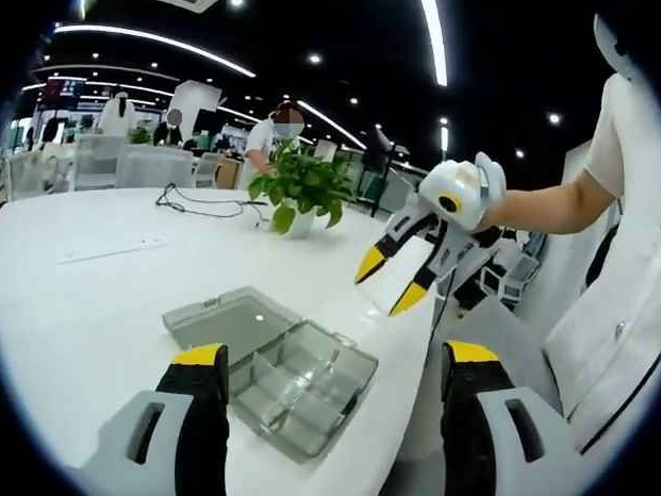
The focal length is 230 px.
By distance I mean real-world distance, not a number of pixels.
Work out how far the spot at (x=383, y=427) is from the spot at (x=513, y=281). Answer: Just about 247.8 centimetres.
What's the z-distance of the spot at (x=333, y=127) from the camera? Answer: Its depth is about 512.4 centimetres.
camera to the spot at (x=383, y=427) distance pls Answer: Maybe 19.9 centimetres.
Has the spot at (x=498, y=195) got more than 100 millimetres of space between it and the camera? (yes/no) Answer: yes
